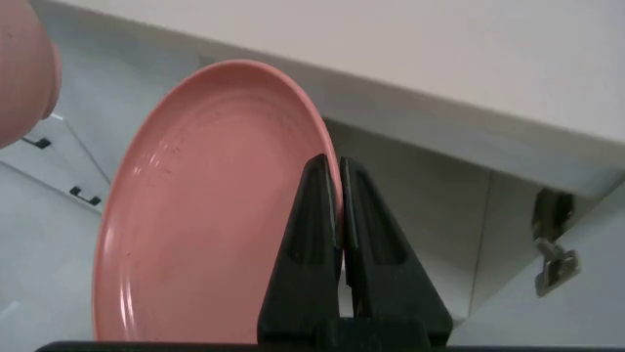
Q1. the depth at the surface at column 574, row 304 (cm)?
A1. 27.0 cm

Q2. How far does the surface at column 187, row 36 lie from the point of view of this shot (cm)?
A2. 32.9 cm

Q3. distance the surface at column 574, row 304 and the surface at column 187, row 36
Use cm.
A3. 43.9 cm

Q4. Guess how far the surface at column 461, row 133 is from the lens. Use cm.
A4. 25.0 cm

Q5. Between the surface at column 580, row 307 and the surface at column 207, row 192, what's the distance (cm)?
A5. 31.2 cm

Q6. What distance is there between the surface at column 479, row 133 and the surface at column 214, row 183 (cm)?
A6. 19.6 cm

